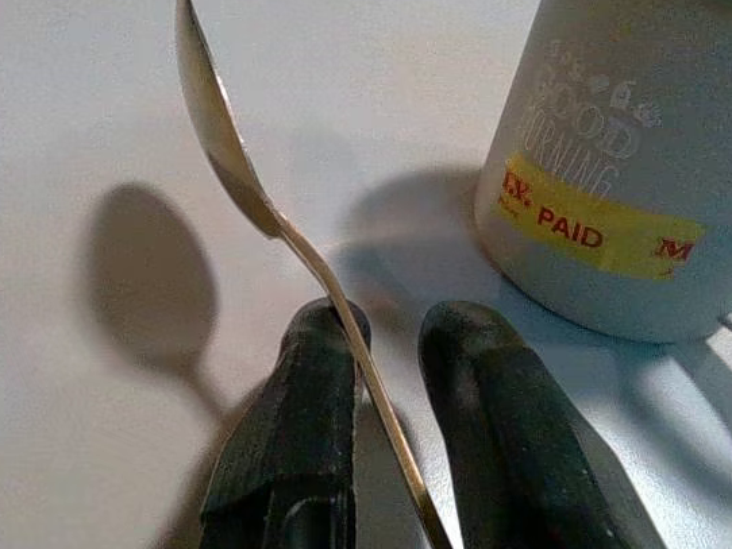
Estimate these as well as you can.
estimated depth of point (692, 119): 3.6 inches.
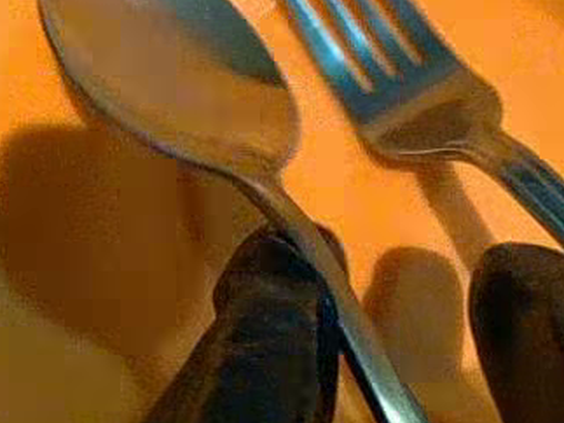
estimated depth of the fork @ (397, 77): 5.5 inches.
